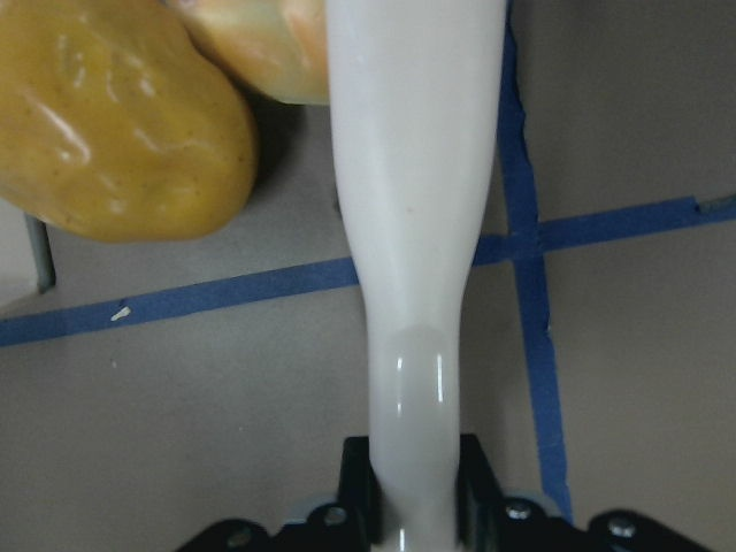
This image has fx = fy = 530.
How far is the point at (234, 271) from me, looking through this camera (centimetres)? 18.3cm
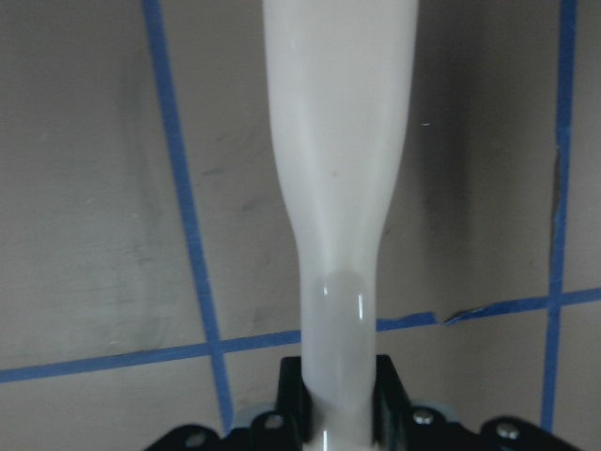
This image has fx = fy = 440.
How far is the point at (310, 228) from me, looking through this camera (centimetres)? 13.0cm
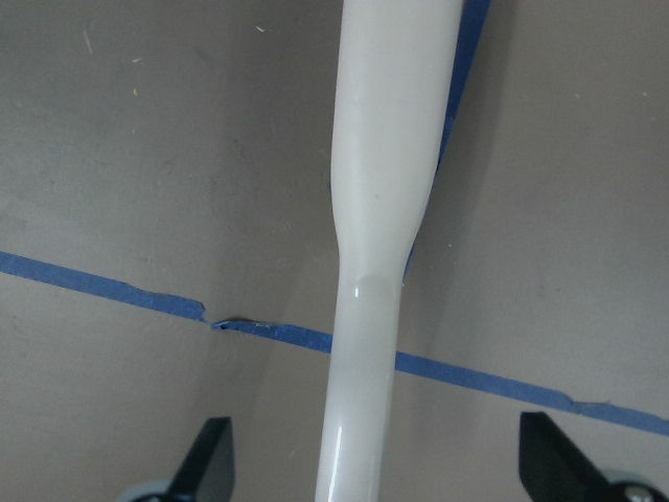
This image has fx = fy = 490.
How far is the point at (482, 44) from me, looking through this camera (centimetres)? 20.7cm
